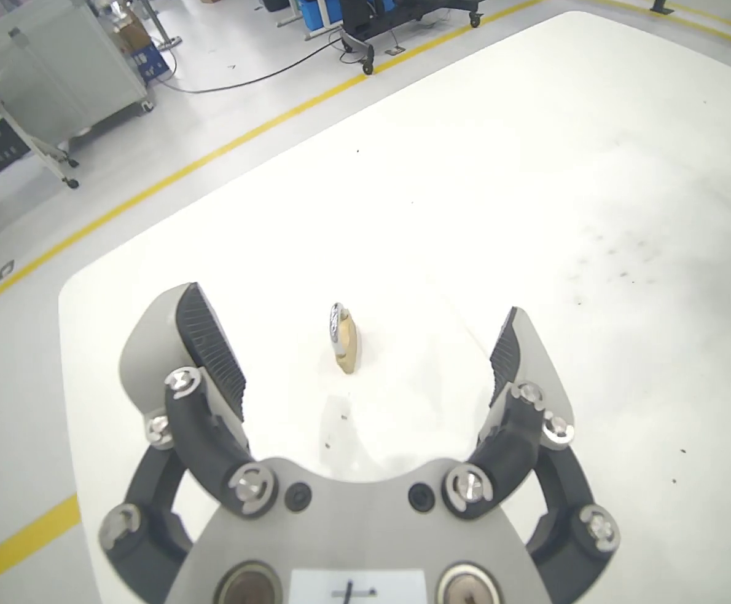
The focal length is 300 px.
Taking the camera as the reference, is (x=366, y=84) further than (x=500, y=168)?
Yes

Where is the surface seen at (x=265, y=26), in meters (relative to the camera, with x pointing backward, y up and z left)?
(-2.726, 2.757, 1.003)

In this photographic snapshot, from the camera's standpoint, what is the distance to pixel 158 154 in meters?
1.875

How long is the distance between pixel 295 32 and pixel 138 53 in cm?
144.2

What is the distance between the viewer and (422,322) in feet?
0.845

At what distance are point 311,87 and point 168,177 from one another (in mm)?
1117

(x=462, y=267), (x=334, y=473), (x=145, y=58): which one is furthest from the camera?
(x=145, y=58)

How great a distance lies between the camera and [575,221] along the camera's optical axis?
280 mm

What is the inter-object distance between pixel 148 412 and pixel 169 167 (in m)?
2.251

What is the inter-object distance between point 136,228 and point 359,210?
5.795 ft

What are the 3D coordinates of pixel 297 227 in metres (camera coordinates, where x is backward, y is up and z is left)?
(-0.331, 0.084, 0.077)

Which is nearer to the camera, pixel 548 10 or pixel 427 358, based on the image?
pixel 427 358

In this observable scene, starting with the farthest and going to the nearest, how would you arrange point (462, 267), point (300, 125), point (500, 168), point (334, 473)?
point (300, 125) > point (500, 168) > point (462, 267) > point (334, 473)

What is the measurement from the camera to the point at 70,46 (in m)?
1.758

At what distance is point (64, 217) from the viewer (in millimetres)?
1729

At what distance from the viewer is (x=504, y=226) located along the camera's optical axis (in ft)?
0.953

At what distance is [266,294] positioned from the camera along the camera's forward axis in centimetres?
29.5

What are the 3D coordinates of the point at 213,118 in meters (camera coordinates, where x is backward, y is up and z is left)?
(-1.978, 1.289, 1.072)

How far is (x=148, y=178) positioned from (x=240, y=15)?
111.98 inches

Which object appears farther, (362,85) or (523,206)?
(362,85)

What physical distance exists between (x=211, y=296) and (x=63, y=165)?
303.0 cm

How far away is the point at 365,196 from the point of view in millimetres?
338

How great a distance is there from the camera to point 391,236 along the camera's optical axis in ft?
1.003
